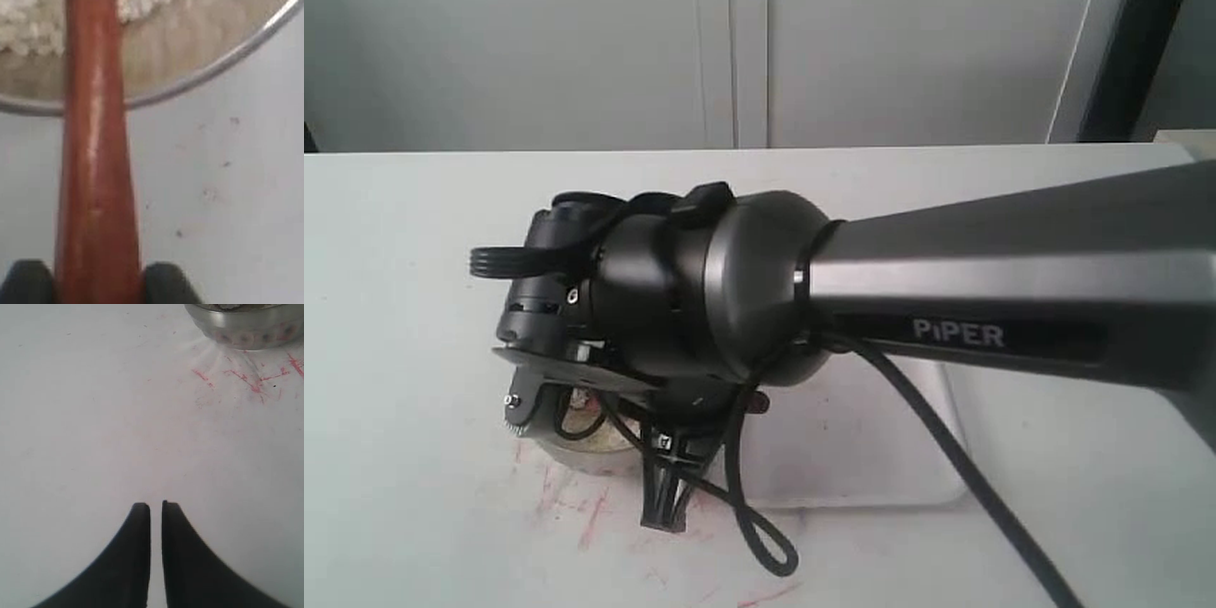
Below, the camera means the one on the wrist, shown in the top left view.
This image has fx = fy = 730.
Operator: Depth estimate for the reddish-brown wooden spoon located at [90, 55], please. Give it in cm. A rough figure will do. Leave out the unit.
Robot: 11
Operator: What's the distance to the wide steel bowl located at [264, 24] from the camera position? Give it in cm. A rough figure will do. Leave out the unit.
Robot: 15
Operator: Can you tell me which is farther away, point [105, 16] or point [204, 173]?
Robot: point [204, 173]
Operator: Pick the nearer of point [92, 107] and point [301, 25].
Robot: point [92, 107]
Operator: Please report the distance between the lens and point [3, 223]. Give it in cm. A rough figure will do. Leave out the unit.
Robot: 21
Operator: For this image, is point [74, 223] less than 5.8 cm away from the camera? (yes/no)
Robot: no
Operator: Estimate the distance between the camera and point [9, 77]. Give it in cm. A rough figure will do. Leave out the unit.
Robot: 13
